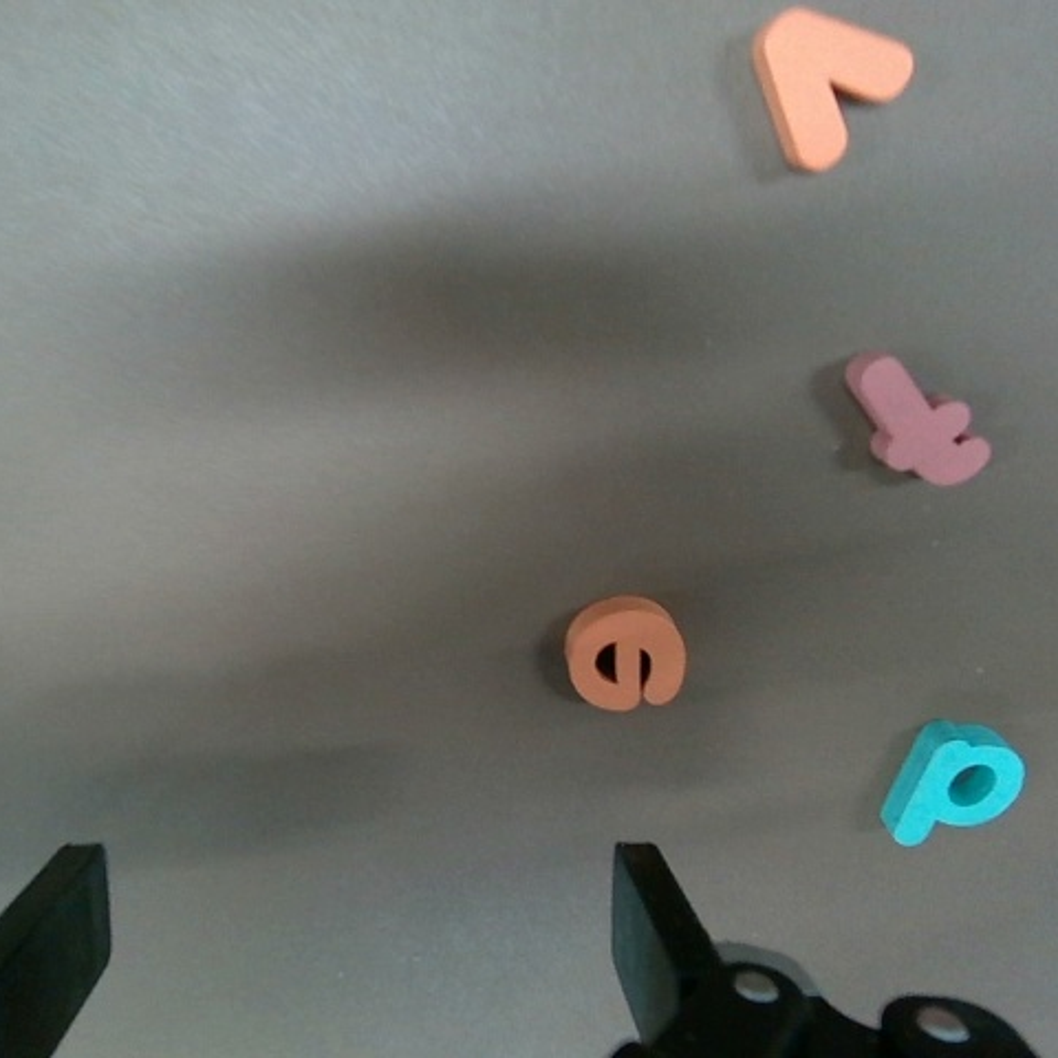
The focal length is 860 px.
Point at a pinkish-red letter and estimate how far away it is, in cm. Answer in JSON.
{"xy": [915, 422], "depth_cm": 16.5}
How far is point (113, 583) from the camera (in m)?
0.19
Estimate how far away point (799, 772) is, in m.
0.20
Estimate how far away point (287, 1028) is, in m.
0.24
